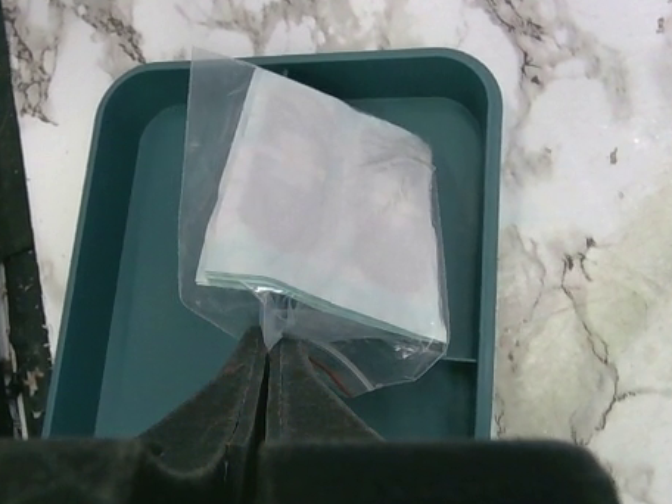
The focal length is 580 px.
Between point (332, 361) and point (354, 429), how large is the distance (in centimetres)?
7.4

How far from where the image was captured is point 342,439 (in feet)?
0.258

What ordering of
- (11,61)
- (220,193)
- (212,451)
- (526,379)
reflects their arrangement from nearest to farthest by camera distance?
(212,451)
(220,193)
(526,379)
(11,61)

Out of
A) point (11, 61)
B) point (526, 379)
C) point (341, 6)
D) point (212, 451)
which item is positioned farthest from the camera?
point (11, 61)

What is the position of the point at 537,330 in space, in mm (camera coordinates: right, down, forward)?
(70, 28, 207)

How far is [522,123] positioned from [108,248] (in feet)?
0.566

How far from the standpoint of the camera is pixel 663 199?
20.9 centimetres

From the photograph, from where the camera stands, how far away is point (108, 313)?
23.6 cm

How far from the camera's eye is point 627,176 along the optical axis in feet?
0.699

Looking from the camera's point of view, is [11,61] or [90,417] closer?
[90,417]

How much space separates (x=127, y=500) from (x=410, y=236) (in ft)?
0.470

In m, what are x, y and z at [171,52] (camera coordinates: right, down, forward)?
(-0.076, -0.092, 0.264)

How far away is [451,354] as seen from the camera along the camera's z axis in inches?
8.20

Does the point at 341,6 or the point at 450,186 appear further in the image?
the point at 341,6

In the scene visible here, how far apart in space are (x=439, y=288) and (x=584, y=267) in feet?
0.232

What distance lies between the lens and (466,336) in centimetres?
20.9

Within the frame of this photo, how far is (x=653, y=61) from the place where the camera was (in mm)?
220

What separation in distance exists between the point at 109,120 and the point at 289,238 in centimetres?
12.7

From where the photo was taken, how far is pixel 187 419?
0.284 ft

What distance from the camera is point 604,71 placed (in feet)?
0.732

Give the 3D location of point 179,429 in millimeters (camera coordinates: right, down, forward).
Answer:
(-23, 26, 82)

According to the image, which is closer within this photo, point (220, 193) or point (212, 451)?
point (212, 451)

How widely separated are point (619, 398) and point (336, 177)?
12.1 centimetres
